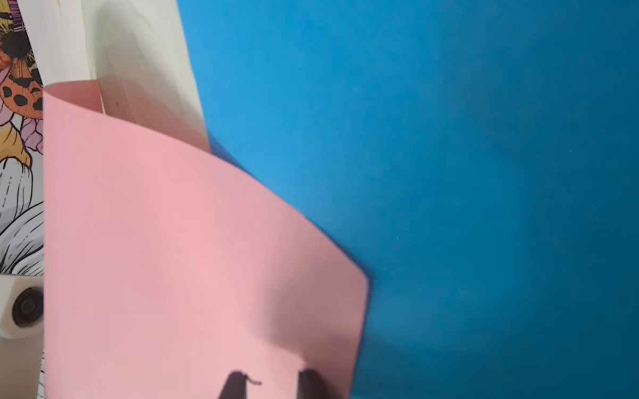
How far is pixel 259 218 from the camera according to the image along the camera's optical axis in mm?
91

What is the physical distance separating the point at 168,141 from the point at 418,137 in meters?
0.074

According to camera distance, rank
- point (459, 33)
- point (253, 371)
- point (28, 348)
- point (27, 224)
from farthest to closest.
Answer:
point (27, 224), point (28, 348), point (253, 371), point (459, 33)

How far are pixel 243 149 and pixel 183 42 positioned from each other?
0.104 feet

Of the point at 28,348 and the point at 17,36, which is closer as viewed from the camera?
the point at 28,348

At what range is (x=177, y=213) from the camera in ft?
0.354

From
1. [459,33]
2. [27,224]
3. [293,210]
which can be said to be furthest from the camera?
[27,224]

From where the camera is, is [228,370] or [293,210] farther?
[228,370]

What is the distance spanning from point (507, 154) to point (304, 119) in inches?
1.34

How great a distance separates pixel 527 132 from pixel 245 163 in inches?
2.41

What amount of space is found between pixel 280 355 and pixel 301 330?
12 mm

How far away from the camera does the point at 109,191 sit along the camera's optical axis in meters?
0.121

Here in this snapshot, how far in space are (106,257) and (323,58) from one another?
0.117 metres

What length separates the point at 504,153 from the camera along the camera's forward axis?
1.97 inches

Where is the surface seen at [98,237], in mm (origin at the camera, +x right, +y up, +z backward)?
(-85, -14, -128)

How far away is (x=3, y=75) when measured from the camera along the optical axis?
12.85 inches

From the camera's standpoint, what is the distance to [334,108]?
0.203 feet

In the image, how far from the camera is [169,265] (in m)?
0.118

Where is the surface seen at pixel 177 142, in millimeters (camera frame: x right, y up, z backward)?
(-41, 15, -98)

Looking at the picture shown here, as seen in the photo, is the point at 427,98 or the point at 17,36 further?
the point at 17,36

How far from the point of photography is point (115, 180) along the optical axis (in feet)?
0.391

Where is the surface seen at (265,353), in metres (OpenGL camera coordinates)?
(-0.016, -0.040, -0.102)

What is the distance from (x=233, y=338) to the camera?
10.9 centimetres
